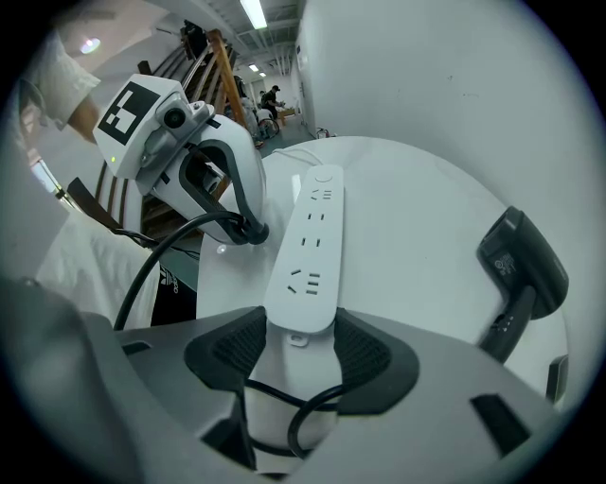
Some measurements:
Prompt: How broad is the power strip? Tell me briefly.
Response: Maybe 4.8 cm.

